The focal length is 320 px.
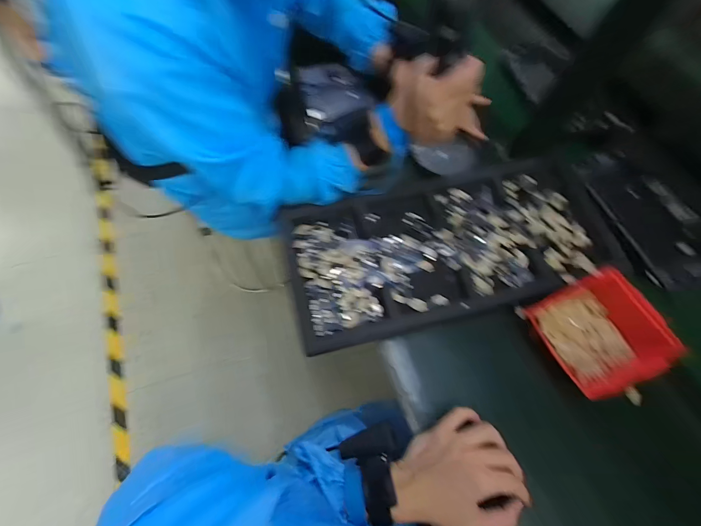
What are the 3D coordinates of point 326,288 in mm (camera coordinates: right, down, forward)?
(-34, 37, 449)

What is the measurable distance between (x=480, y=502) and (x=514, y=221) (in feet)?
1.219

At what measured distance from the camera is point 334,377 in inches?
44.15

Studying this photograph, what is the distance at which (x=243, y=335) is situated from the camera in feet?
3.932

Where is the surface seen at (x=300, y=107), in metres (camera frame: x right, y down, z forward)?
(-0.091, -0.283, 0.576)

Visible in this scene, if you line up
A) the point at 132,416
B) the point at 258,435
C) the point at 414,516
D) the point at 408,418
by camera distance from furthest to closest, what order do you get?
1. the point at 258,435
2. the point at 132,416
3. the point at 408,418
4. the point at 414,516

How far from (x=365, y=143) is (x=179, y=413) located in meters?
1.086

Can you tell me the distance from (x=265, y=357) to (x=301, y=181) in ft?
2.965

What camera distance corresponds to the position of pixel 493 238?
1.563ft

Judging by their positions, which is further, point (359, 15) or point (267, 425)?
point (267, 425)

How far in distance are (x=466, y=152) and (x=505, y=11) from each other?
0.443 m

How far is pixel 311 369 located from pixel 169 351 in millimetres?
492

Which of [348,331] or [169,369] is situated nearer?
[348,331]

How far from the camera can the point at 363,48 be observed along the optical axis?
541 mm

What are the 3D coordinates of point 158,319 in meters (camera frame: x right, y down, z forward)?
(-0.662, 0.194, 1.093)

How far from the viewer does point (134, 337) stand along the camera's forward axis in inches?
41.24

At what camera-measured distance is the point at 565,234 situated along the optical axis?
0.482 m

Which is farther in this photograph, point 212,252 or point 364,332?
point 212,252

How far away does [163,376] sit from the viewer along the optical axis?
3.481 ft

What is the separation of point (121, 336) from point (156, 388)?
222 mm

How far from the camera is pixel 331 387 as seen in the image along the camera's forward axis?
1124 mm

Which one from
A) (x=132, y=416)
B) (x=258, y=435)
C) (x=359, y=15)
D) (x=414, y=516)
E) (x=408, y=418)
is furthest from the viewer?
(x=258, y=435)

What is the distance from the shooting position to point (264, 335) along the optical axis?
1.207 meters
